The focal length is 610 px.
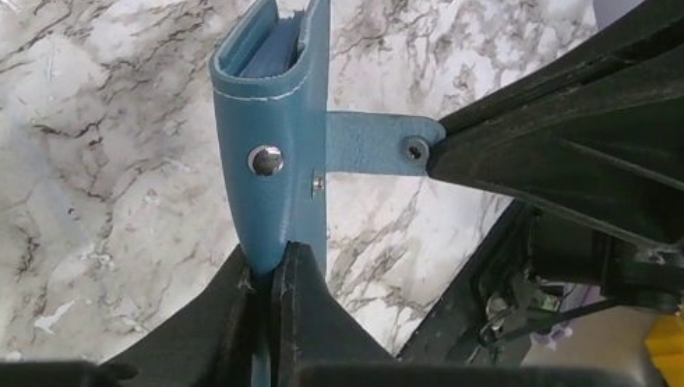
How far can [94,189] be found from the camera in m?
0.252

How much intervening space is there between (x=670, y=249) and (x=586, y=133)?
4.8 centimetres

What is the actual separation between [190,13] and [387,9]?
157 mm

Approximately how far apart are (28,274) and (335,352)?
0.196 metres

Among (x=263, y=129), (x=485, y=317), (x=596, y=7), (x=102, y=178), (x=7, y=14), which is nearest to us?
(x=263, y=129)

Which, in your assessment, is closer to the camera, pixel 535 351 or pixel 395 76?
pixel 395 76

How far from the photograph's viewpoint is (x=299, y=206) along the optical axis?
0.426 feet

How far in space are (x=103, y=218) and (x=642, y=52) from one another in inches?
8.27

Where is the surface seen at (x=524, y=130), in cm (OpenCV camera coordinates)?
(5.1, -1.8, 17.6)

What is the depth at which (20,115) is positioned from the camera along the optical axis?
228 mm

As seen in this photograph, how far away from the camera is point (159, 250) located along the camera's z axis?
0.276m

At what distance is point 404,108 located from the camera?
0.414 metres

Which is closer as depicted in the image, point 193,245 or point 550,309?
point 193,245

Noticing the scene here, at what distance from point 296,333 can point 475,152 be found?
0.110 m

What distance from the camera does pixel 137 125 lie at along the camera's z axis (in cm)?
26.6

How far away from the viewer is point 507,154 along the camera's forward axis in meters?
0.184

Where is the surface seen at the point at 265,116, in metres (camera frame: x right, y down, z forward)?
(-0.014, -0.014, 0.110)

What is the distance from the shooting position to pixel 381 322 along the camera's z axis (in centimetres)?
40.3

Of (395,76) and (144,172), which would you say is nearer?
(144,172)

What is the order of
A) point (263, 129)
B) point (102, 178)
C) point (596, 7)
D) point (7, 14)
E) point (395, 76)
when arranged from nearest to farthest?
point (263, 129), point (7, 14), point (102, 178), point (395, 76), point (596, 7)

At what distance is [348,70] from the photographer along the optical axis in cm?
36.9

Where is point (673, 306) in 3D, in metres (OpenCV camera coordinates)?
(0.235, 0.080, 0.448)

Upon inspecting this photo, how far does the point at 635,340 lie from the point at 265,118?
2.552 ft
